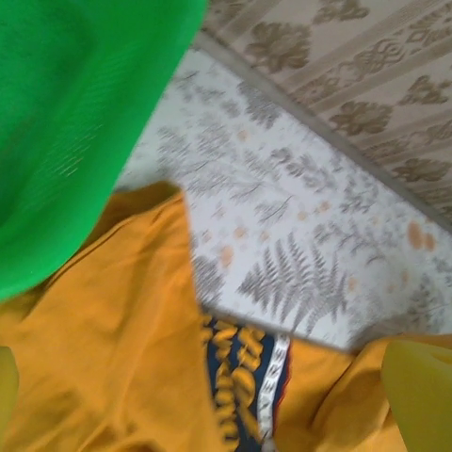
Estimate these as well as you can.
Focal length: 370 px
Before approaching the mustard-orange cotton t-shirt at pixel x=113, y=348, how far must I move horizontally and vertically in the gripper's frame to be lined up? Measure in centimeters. 5.1 centimeters left, 9.7 centimeters down
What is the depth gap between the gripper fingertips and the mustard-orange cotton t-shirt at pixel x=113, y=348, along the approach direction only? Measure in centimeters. about 10.3 centimeters
